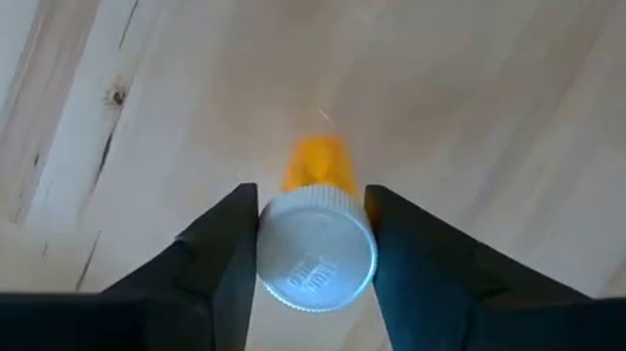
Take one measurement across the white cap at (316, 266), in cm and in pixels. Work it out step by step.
True size ≈ 2.7 cm
Edges: (316, 185), (316, 311)
Apparent size = 311 − 185 = 126 px
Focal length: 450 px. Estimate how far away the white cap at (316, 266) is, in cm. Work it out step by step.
Depth = focal length × true size ÷ apparent size = 450 × 2.7 ÷ 126 = 9.6 cm
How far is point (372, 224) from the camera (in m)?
0.094
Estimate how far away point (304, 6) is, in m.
0.158
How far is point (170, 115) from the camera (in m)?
0.171
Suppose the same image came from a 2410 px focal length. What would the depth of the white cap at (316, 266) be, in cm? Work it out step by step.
Depth = focal length × true size ÷ apparent size = 2410 × 2.7 ÷ 126 = 51.6 cm
